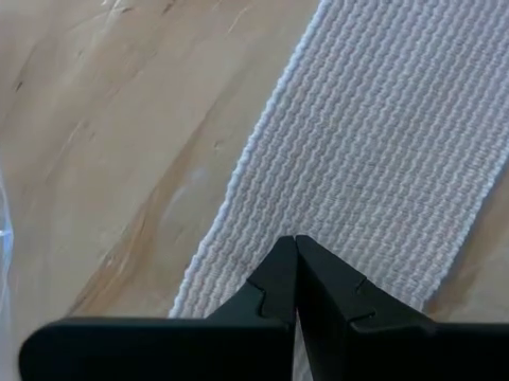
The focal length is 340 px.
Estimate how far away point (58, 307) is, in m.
0.107
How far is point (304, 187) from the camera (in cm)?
10.1
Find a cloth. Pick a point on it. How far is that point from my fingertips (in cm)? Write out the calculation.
Where the fingertips would meet: at (291, 253), depth ~ 11.0 cm
Cloth: at (413, 84), depth ~ 9.9 cm
Forward = object depth - fingertip depth = 9.9 - 11.0 = -1.1 cm
Right of the fingertips ~ 3.5 cm
Down from the fingertips ~ -5.1 cm
Total distance = sqrt(forward**2 + right**2 + down**2) = sqrt((-1.1)**2 + 3.5**2 + (-5.1)**2) = 6.3 cm
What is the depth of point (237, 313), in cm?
6.0
